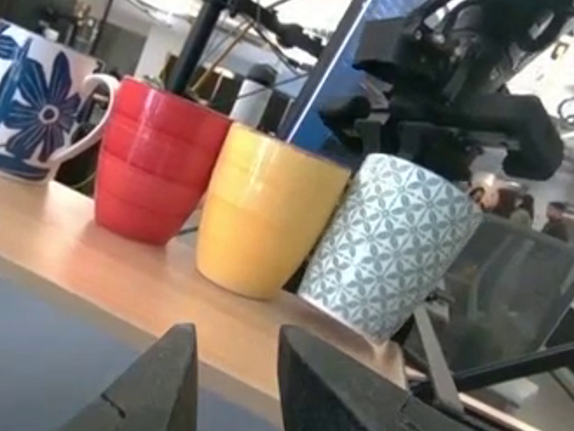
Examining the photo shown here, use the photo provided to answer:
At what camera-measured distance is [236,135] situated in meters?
0.37

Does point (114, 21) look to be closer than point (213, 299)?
No

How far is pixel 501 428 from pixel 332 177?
1.819ft

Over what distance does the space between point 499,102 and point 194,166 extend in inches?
7.85

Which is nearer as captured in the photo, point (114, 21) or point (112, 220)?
point (112, 220)

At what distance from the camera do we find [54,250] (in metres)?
0.31

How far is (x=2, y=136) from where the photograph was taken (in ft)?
1.32

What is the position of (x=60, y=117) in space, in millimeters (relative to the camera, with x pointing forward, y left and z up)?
(415, 174, 76)

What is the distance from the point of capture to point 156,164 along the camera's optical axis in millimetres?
378

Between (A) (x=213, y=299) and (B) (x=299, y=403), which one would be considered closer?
(B) (x=299, y=403)

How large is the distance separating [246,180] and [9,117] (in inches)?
7.55

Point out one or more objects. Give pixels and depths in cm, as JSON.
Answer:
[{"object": "red mug", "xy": [156, 157], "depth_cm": 37.7}, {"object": "blue-flower mug", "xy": [30, 100], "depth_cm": 39.8}, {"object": "teal mug", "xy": [388, 245], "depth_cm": 34.9}]

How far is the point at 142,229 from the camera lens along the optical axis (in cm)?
39.7

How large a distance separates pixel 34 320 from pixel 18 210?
0.21 m

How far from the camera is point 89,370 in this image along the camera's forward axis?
0.47m

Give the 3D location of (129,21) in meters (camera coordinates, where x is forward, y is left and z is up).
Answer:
(4.243, 1.200, 1.476)

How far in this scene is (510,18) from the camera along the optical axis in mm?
424

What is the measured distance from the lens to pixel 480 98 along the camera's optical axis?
0.41m
